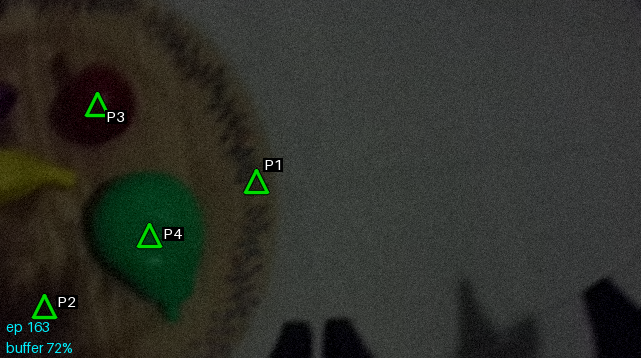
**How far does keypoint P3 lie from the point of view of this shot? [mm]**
327 mm

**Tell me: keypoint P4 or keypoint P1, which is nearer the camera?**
keypoint P4

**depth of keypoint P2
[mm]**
325 mm

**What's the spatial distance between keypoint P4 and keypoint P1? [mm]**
113 mm

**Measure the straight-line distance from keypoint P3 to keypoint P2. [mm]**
133 mm

